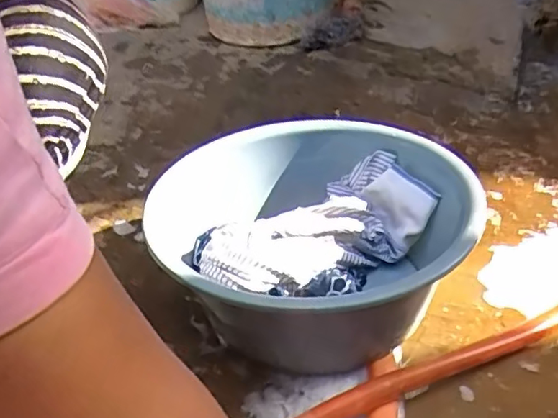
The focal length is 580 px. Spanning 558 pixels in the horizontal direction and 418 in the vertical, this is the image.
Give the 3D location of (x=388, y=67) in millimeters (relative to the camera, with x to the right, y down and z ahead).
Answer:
(203, -263, 1075)

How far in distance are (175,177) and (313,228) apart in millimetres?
204

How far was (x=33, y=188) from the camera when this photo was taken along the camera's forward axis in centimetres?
18.9

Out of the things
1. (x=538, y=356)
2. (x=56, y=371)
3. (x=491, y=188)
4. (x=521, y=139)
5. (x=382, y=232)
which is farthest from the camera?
(x=521, y=139)

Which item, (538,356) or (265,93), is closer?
(538,356)

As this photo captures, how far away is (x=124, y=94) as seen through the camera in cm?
111.8

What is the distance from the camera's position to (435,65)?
3.459 feet

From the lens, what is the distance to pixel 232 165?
772 mm

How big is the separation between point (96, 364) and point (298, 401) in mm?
415

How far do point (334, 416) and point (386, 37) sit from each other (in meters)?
0.827

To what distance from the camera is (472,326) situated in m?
0.655

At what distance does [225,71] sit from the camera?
3.697ft

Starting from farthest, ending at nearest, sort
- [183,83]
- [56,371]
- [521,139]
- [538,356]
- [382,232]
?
[183,83]
[521,139]
[382,232]
[538,356]
[56,371]

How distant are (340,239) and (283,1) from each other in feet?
2.028

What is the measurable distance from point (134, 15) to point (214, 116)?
0.417 meters

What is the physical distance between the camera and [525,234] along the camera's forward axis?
80.1 cm

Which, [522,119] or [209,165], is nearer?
[209,165]

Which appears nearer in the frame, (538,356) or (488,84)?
(538,356)

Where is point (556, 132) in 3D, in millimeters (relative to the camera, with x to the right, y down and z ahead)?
(471, -131, 983)

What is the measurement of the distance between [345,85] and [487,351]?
2.033 ft

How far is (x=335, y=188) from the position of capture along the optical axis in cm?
76.6

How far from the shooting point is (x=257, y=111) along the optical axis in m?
0.996

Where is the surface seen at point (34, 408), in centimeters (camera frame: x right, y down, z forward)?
(-8.2, 6.7, 19.3)
